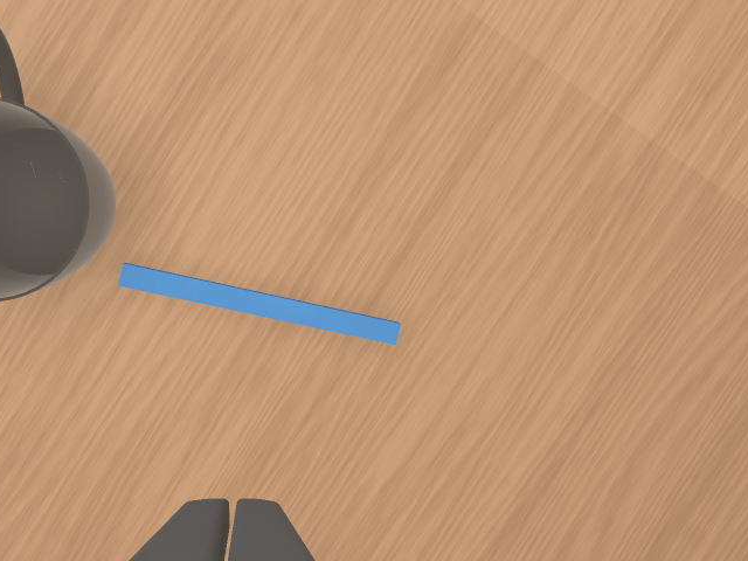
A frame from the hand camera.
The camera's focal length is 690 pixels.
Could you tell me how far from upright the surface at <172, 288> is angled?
about 90°
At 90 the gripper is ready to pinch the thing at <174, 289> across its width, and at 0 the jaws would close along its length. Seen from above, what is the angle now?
about 13°
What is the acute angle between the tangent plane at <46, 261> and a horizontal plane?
about 0°
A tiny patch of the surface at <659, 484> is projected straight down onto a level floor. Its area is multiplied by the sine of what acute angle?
about 90°
